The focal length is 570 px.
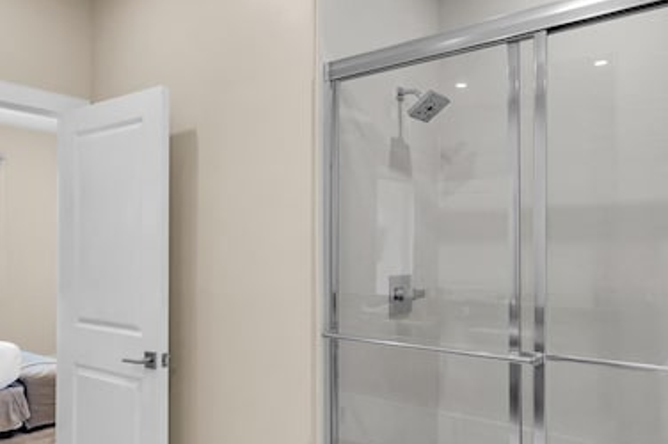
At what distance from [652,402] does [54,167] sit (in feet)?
20.2

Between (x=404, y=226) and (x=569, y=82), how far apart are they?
69 centimetres

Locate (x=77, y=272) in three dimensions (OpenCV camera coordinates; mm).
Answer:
(-1151, 233, 2625)

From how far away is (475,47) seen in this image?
1747mm

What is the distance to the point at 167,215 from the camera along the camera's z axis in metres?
2.28

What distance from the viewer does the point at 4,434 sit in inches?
162

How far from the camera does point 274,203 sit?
209cm

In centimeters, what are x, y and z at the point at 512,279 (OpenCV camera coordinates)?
(54, 17, 166)

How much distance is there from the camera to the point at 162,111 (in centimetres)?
228

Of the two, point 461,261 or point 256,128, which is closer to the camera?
point 461,261

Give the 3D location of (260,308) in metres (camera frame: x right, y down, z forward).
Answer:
(-0.27, 0.32, 2.12)

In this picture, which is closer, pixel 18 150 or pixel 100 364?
pixel 100 364

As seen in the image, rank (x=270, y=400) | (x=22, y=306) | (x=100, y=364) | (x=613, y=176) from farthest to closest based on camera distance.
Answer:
(x=22, y=306), (x=100, y=364), (x=270, y=400), (x=613, y=176)

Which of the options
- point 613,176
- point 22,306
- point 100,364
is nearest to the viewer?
point 613,176

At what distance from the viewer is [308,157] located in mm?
1987

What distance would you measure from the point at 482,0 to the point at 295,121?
111 centimetres

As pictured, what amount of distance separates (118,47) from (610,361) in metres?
2.47

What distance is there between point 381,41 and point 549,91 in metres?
0.86

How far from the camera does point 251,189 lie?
85.3 inches

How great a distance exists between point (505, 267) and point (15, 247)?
567 centimetres

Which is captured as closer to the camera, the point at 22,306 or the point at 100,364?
the point at 100,364

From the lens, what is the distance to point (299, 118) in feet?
6.63

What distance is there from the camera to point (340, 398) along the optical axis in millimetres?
1994
